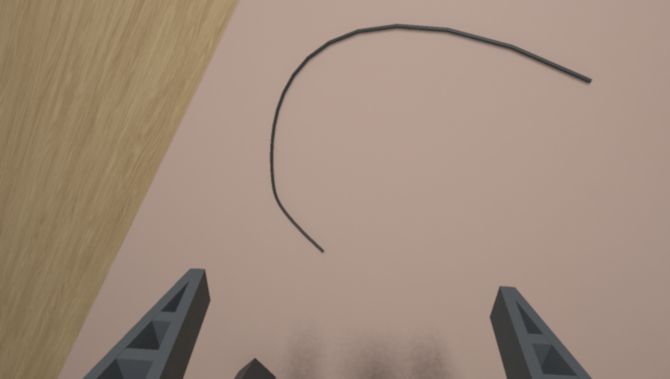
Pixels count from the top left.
Input: Advance the TCP 30 centimetres along its approach direction: would it remain short of the surface at (x=646, y=292)?
Output: No.
Input: Advance the TCP 40 centimetres along its approach direction: would it remain short of the surface at (x=649, y=155)?
Output: No.
Input: Advance the TCP 12 centimetres along its approach direction: would it remain short of the surface at (x=349, y=76)?
Output: Yes.
